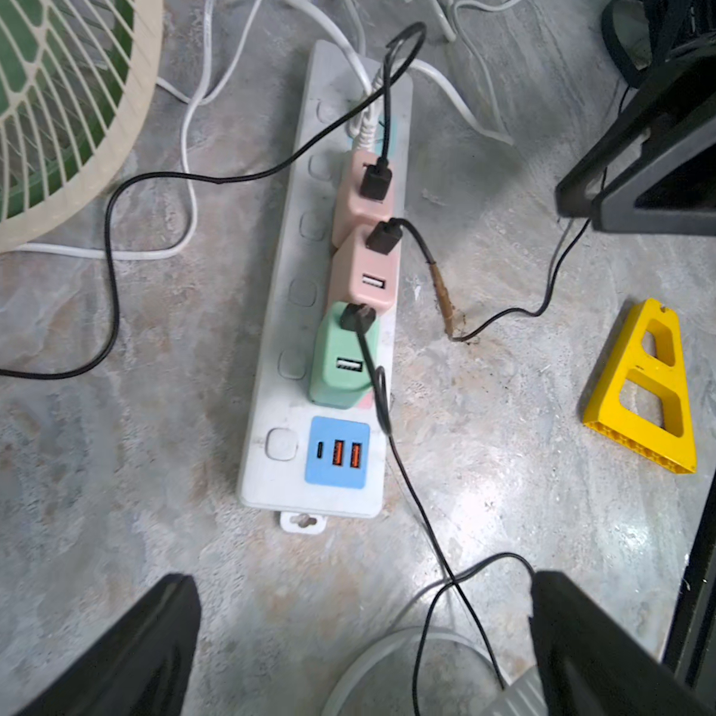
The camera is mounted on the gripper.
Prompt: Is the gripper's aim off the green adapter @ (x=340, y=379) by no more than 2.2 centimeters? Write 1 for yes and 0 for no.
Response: 1

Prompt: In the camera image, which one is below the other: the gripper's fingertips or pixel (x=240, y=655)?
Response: pixel (x=240, y=655)

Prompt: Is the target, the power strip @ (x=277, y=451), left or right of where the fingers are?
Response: left

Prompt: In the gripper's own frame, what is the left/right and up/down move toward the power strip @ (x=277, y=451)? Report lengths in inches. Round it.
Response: 2 inches to the left; 2 inches down

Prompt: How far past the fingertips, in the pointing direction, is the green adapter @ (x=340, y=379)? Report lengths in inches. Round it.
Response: about 4 inches

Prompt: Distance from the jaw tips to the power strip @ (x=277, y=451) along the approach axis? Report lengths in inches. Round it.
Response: about 4 inches

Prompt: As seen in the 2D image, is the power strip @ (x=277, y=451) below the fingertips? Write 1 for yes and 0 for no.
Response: 0

